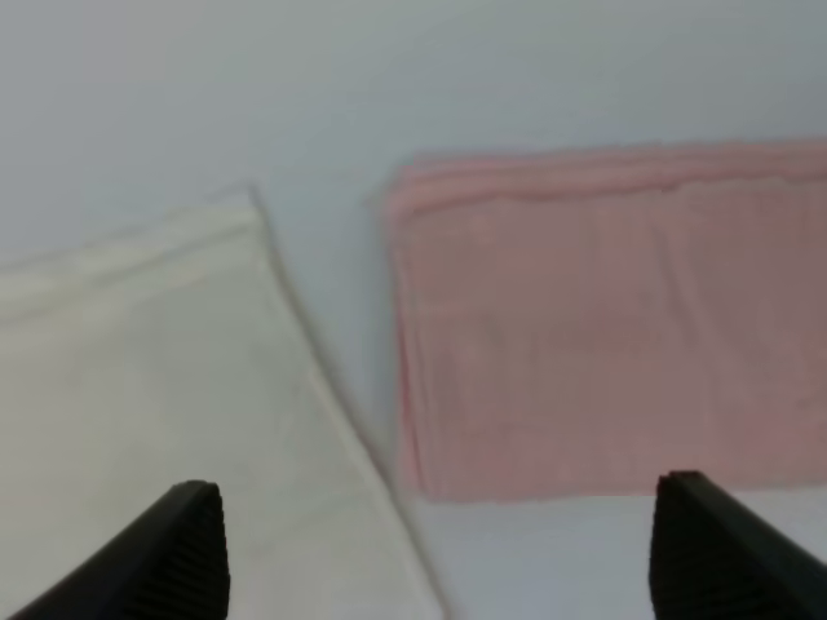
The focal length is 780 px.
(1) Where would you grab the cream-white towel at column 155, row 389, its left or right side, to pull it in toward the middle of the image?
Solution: right
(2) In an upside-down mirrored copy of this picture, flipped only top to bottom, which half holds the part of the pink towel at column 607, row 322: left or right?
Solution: right
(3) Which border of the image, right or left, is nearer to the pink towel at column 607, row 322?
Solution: right
